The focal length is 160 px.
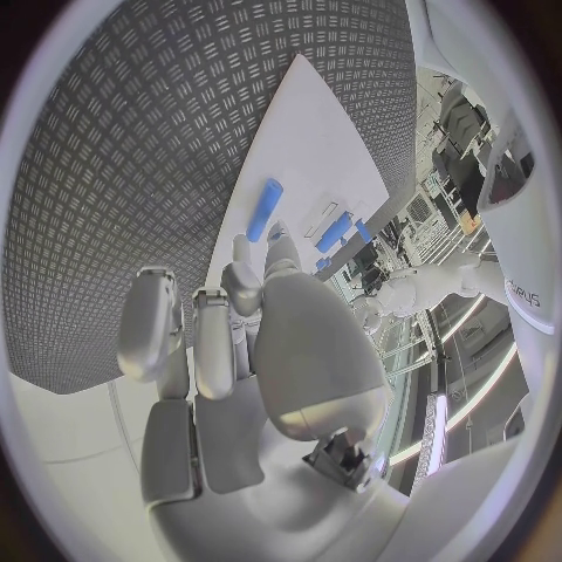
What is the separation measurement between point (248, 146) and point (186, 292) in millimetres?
155

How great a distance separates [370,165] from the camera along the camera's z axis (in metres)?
0.17

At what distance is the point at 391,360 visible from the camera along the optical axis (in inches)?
72.64

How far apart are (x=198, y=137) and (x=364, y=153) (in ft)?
0.58

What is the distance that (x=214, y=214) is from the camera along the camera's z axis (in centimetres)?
12.0

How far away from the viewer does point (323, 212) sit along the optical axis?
0.18m

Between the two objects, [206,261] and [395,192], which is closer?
[206,261]

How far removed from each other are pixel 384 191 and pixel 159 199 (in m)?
0.38

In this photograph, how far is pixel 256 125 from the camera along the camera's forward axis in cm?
8.0

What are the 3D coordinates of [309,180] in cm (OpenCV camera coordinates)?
(3.3, -7.9, 14.0)

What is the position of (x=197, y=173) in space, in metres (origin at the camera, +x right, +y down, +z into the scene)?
(-0.051, -0.056, 0.085)

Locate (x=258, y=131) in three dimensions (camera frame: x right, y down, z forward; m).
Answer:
(-0.011, -0.076, 0.082)

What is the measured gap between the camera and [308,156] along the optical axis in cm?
11.5

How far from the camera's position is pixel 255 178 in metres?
0.11

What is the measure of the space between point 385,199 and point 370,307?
0.26m

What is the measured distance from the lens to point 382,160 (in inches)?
6.84

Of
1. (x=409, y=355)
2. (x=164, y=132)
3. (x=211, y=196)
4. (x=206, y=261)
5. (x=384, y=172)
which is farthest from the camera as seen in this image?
(x=409, y=355)

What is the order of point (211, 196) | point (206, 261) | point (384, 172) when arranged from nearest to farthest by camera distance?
point (211, 196) → point (206, 261) → point (384, 172)

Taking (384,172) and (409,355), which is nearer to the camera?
(384,172)

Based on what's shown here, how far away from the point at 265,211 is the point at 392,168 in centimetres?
26.4

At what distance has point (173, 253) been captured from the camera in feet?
0.40

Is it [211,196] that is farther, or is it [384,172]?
[384,172]

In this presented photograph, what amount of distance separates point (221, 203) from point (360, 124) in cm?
14.3
